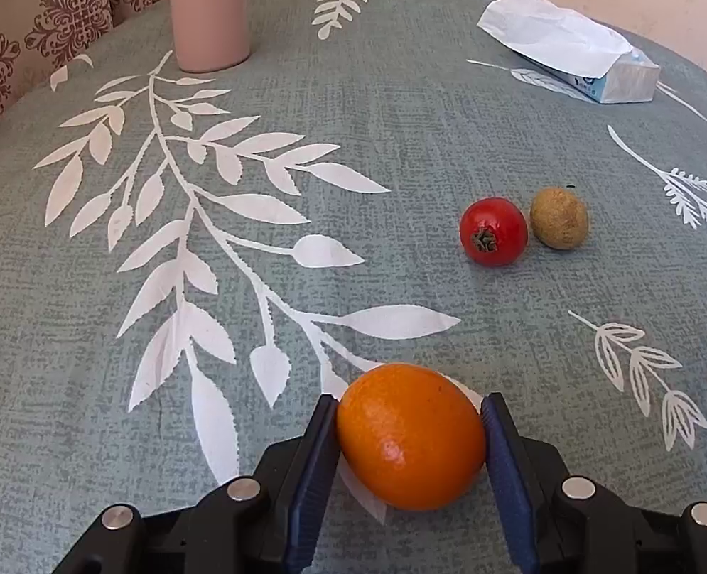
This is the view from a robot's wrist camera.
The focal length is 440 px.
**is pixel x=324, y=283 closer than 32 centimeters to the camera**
Yes

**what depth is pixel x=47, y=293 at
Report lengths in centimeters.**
Estimated at 16.0 centimeters.

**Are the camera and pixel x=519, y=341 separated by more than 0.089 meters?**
Yes

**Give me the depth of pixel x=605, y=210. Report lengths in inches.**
It's 8.2 inches away.

